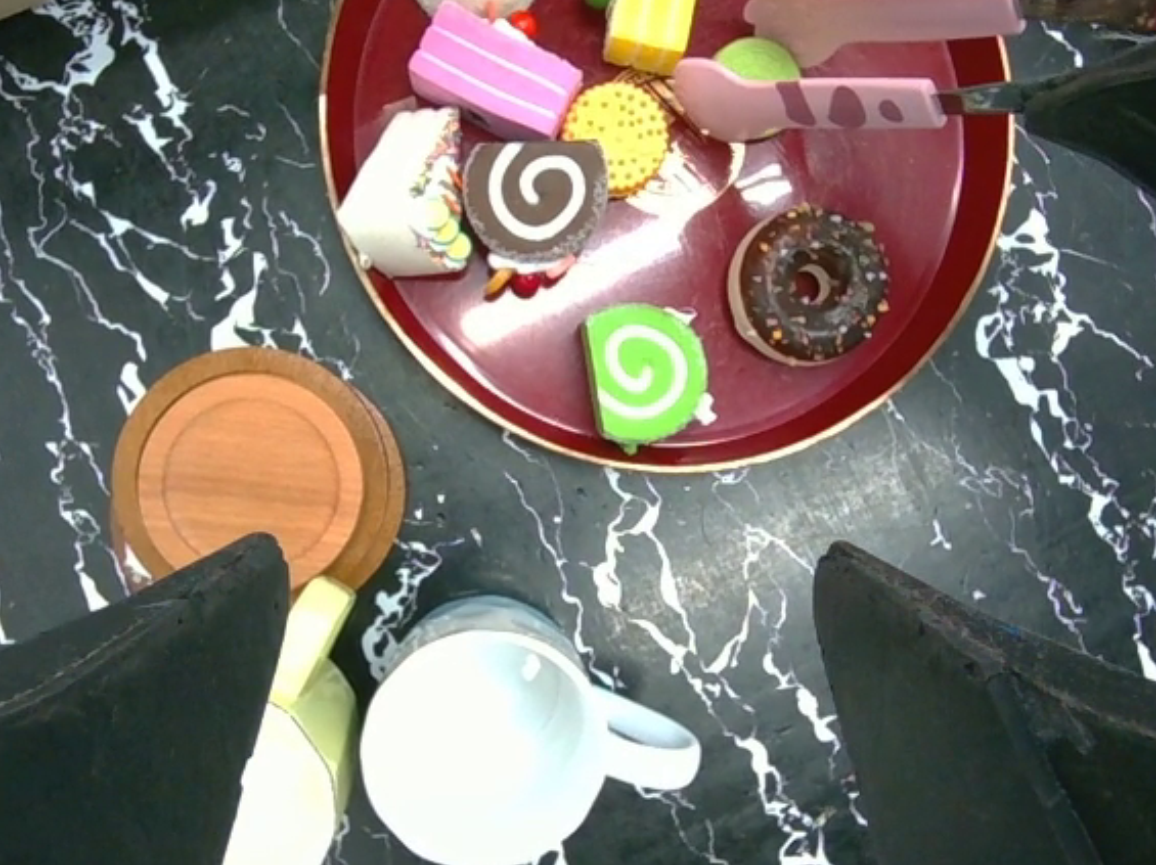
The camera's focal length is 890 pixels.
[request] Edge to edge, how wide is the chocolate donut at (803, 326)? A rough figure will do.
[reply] It measures about 7 centimetres.
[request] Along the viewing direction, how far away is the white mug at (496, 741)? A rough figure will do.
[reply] About 33 centimetres.
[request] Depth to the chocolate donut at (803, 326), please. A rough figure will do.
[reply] It's about 37 centimetres away.
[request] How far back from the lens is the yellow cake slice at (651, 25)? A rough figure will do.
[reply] Around 37 centimetres.
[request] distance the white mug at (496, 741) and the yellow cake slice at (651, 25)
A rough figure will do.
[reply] It's about 30 centimetres.
